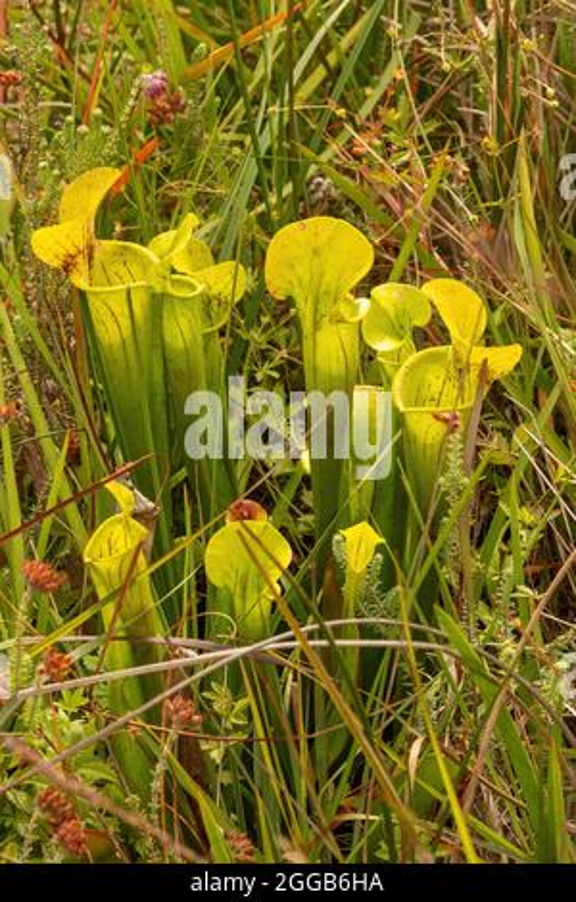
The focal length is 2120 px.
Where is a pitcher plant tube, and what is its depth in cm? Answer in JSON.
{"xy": [323, 325], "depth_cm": 200.6}
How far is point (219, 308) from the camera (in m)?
2.095
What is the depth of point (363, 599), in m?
1.964
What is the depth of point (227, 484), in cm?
211.1
